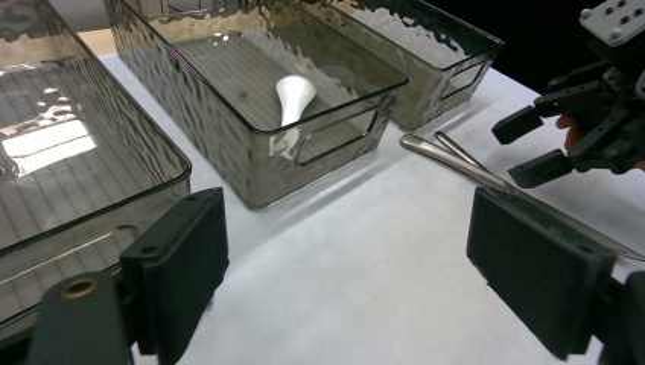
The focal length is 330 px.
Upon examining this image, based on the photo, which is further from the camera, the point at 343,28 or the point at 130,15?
the point at 343,28

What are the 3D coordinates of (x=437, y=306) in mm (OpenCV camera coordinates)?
(79, 85, 226)

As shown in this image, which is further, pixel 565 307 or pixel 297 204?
pixel 297 204

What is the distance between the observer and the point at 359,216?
0.870 ft

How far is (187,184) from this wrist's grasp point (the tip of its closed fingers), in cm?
9.3

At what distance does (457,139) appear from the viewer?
1.207 ft

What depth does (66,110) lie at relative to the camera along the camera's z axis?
0.898 feet

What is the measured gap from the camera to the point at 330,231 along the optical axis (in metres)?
0.250

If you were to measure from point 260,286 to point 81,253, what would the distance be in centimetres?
9.9

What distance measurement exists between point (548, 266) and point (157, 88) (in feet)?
1.027

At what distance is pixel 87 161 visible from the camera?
24.4cm

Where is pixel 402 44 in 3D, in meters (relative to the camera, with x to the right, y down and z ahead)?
(0.116, -0.200, 0.477)

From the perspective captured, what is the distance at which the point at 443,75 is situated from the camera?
1.005 ft

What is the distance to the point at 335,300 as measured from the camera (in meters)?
0.214

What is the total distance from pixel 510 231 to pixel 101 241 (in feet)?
0.545

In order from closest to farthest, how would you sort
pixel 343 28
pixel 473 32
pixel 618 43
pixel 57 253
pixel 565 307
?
pixel 565 307
pixel 57 253
pixel 618 43
pixel 343 28
pixel 473 32

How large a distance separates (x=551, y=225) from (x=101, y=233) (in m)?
0.166

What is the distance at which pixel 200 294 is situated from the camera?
0.079 meters

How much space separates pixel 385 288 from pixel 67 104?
0.984ft

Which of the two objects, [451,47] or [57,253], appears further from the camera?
[451,47]

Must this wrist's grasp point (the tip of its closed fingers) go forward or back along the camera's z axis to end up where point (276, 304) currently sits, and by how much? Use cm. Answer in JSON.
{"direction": "forward", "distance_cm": 9.1}

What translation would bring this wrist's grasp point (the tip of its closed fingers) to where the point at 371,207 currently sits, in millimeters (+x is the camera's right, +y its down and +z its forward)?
(31, 13, 161)

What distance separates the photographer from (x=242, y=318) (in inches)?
7.67

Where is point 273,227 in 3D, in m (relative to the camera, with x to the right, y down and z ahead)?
(-0.036, 0.033, 0.242)

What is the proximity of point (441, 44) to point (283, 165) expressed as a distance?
1.083 ft

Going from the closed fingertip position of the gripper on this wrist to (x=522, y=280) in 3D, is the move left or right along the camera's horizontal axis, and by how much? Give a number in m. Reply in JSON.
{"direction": "right", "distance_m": 0.037}

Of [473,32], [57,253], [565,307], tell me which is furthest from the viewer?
[473,32]
